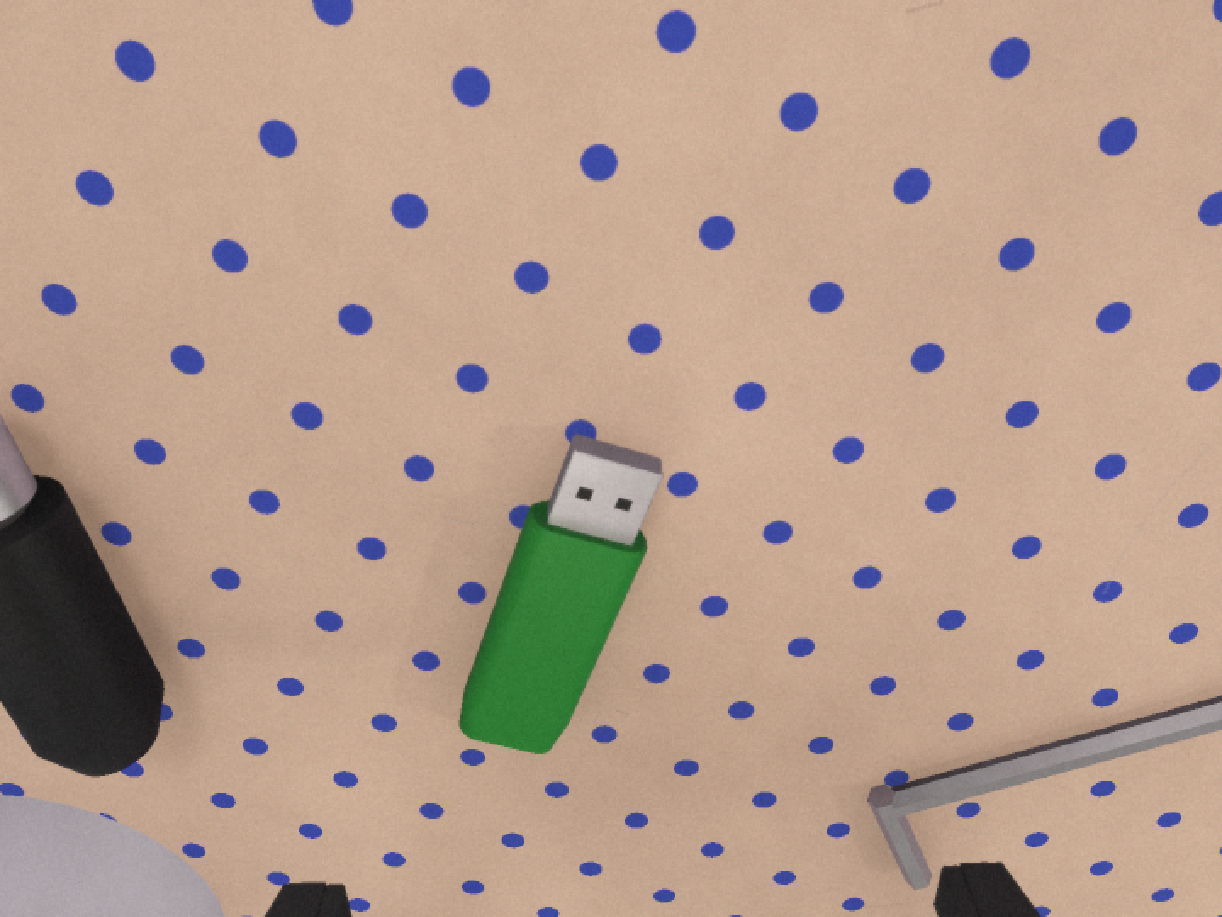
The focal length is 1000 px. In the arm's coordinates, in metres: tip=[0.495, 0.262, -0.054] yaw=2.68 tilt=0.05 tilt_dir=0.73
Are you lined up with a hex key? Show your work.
Hex key: pixel (1024, 771)
Spot straight below the gripper: (635, 633)
Offset right in the picture ≈ 0.062 m
Offset up in the picture ≈ -0.027 m
Picture right, in the arm's axes = (cos(yaw), sin(yaw)) = (cos(2.68), sin(2.68)) = (-0.895, 0.445)
Picture up, in the arm's axes = (-sin(yaw), cos(yaw)) = (-0.445, -0.895)
Move = offset right × picture right + offset up × picture up = 0.062 × (-0.895, 0.445) + (-0.027) × (-0.445, -0.895) = (-0.043, 0.052) m
New position = tip + move = (0.495, 0.262) + (-0.043, 0.052) = (0.452, 0.314) m
Distance to move = √((-0.043)² + 0.052²) = 0.067 m
Lined up (within 0.02 m)? 0.067 ≥ 0.02, so no
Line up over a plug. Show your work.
Plug: pixel (560, 596)
Spot straight below the gripper: (635, 633)
Offset right in the picture ≈ -0.010 m
Offset up in the picture ≈ 0.014 m
Picture right, in the arm's axes = (cos(yaw), sin(yaw)) = (cos(2.68), sin(2.68)) = (-0.895, 0.445)
Picture up, in the arm's axes = (-sin(yaw), cos(yaw)) = (-0.445, -0.895)
Move = offset right × picture right + offset up × picture up = -0.010 × (-0.895, 0.445) + 0.014 × (-0.445, -0.895) = (0.003, -0.017) m
New position = tip + move = (0.495, 0.262) + (0.003, -0.017) = (0.498, 0.245) m
Distance to move = √(0.003² + (-0.017)²) = 0.017 m
Already lined up (within 0.02 m)? 0.017 < 0.02, so yes
